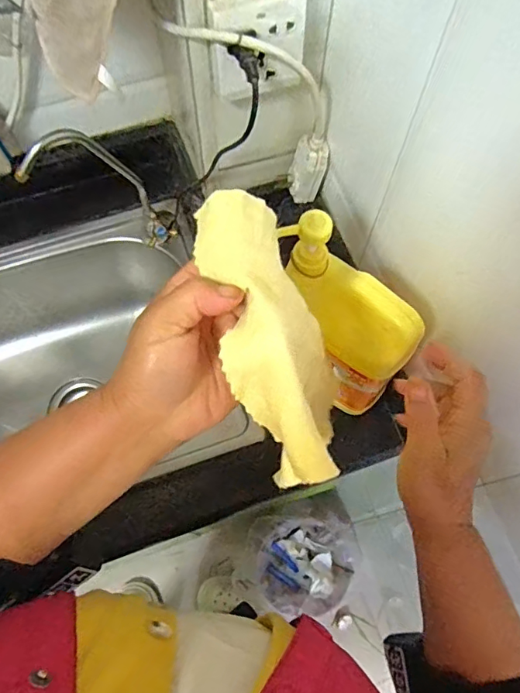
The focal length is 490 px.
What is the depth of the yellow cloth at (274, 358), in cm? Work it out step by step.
Endpoints: (223, 190), (312, 485)
True span ≈ 20.0 cm
Apparent span = sqrt((312 - 223)^2 + (485 - 190)^2) = 308 px
Depth = focal length * true span / apparent span = 490 * 20.0 / 308 = 31.8 cm
